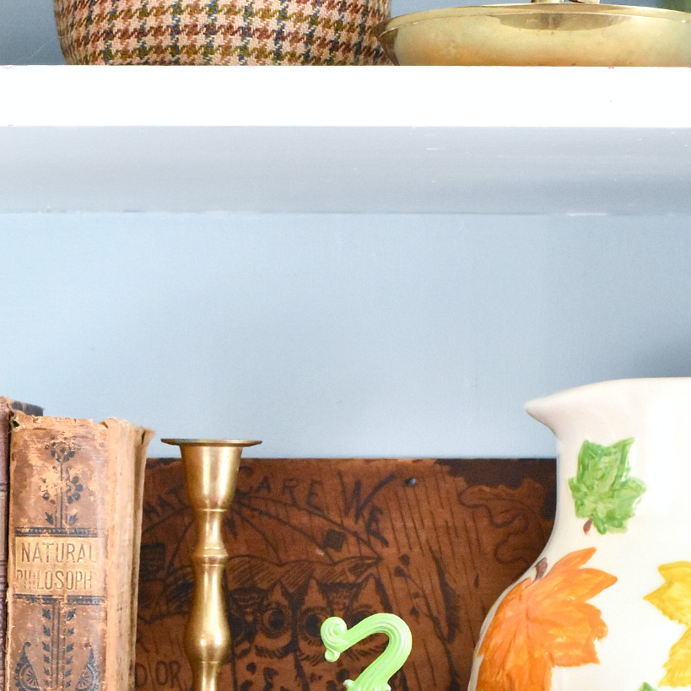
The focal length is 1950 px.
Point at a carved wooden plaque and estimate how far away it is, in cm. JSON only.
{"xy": [321, 577], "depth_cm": 89.3}
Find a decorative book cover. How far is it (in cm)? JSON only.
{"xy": [72, 666], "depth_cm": 74.6}
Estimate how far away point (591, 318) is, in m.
0.908
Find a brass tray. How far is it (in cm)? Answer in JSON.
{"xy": [549, 35], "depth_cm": 72.5}
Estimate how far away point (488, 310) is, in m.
0.906
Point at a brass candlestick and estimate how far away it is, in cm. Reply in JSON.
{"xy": [202, 625], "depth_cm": 79.9}
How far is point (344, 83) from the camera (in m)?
0.708
